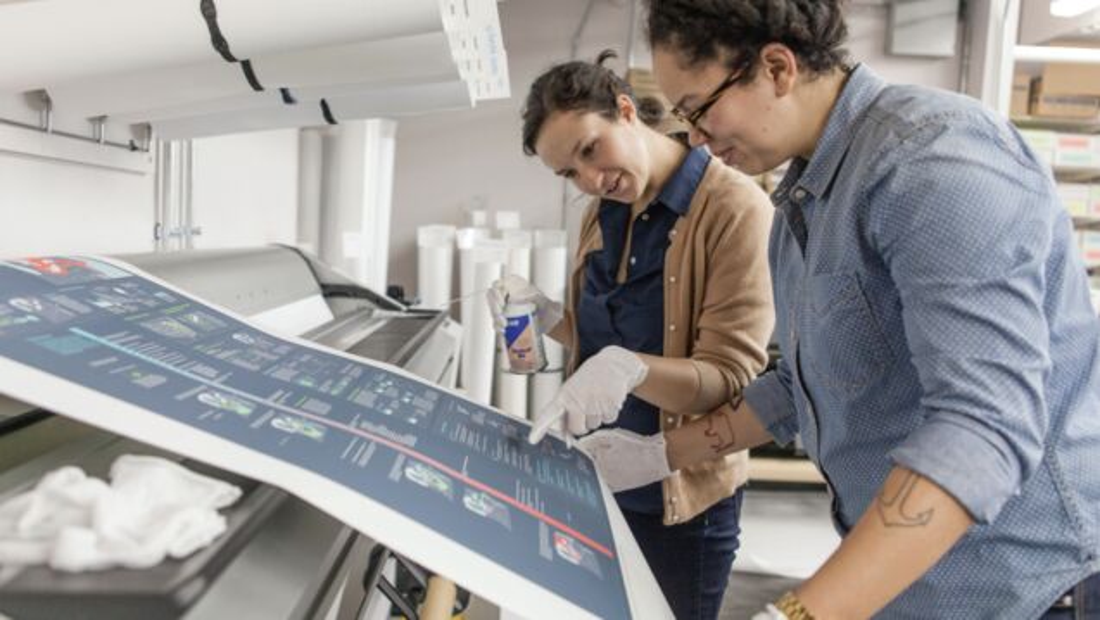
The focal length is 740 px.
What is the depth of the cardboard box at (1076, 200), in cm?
336.7
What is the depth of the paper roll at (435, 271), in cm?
341.6
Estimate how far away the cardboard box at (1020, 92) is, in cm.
344.5
